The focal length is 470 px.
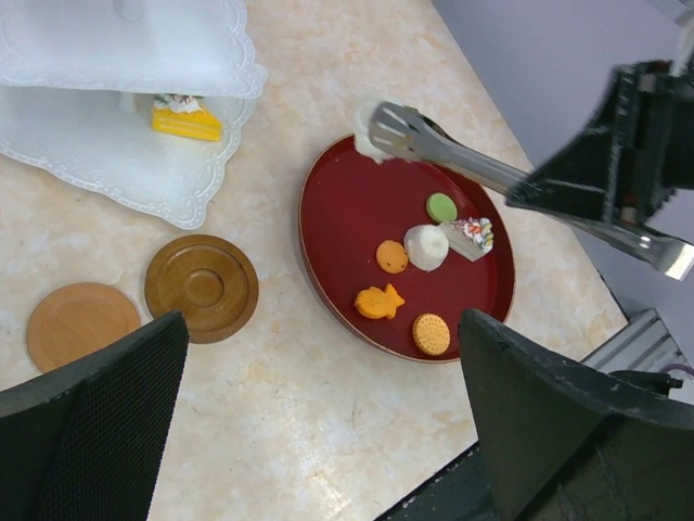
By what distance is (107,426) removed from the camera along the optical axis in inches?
3.62

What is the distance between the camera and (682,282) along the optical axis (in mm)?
718

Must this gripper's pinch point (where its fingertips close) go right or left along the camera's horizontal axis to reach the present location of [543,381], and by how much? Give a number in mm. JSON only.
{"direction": "right", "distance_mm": 46}

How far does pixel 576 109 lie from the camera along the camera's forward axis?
2.473 feet

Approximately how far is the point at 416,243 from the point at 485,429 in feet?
1.474

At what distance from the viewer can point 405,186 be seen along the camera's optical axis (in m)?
0.625

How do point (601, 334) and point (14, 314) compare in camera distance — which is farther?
point (601, 334)

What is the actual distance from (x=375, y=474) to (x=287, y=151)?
1.228 feet

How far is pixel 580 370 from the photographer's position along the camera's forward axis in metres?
0.097

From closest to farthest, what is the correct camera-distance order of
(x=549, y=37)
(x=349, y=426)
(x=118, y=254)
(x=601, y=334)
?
(x=118, y=254) < (x=349, y=426) < (x=601, y=334) < (x=549, y=37)

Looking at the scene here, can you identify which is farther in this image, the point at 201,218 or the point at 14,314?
the point at 201,218

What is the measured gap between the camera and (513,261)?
0.628 meters

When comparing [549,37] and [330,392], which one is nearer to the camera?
[330,392]

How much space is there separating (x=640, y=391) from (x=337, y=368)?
421 millimetres

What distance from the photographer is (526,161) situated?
771mm

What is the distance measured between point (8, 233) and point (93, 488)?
0.408 m

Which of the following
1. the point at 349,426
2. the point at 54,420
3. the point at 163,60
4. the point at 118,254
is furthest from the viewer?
the point at 349,426

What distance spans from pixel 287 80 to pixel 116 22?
0.883 feet

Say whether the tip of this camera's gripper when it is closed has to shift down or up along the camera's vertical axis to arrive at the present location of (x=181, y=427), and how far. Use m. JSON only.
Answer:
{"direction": "down", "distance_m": 0.128}

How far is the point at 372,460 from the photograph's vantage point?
0.472 metres

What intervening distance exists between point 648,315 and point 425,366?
1.433 feet

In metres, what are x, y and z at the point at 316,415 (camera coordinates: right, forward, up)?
(-0.031, 0.465, -0.154)

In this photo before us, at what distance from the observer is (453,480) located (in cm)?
50.2

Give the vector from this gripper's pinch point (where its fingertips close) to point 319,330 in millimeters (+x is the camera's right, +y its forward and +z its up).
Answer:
(-22, 351, -55)

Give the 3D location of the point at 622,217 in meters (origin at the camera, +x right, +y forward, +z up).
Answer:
(0.180, 0.314, 0.028)

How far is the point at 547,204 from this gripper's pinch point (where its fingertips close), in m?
0.266

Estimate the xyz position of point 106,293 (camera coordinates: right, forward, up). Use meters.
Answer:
(-0.218, 0.413, -0.030)
